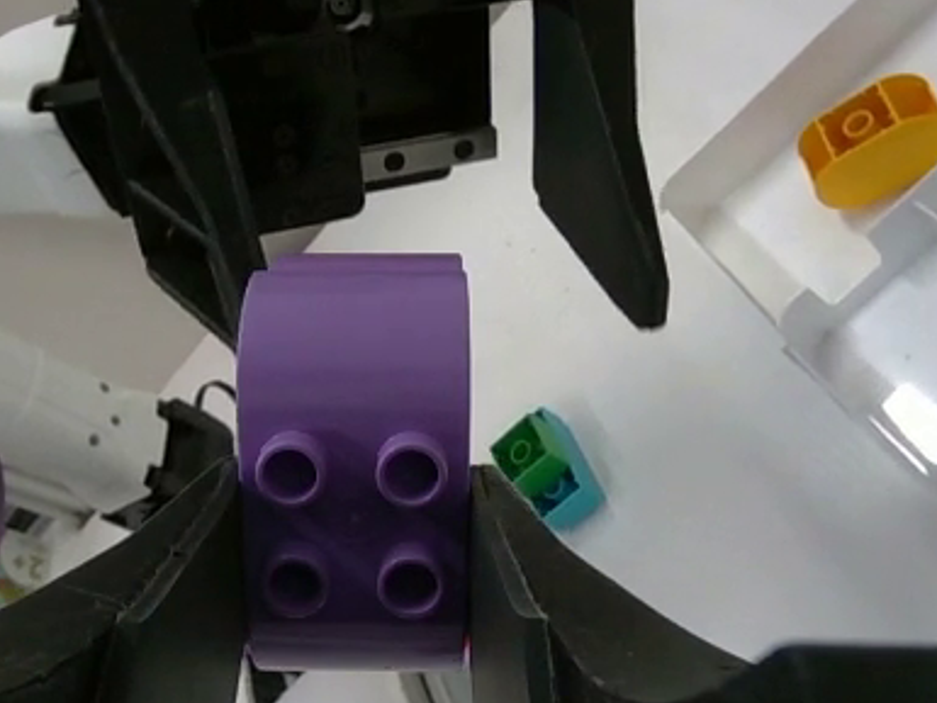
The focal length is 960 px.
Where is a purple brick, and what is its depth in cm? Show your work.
Pixel: (351, 463)
Edges: (354, 254), (354, 667)
Apparent size = 667 - 254 = 413 px
Physical size ≈ 5.9 cm
Depth = focal length × physical size / apparent size = 960 × 5.9 / 413 = 13.7 cm
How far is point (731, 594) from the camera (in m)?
0.433
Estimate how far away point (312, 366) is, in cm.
12.8
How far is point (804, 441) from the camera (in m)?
0.438
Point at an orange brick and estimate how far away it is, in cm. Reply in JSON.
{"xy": [874, 142], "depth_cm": 42.6}
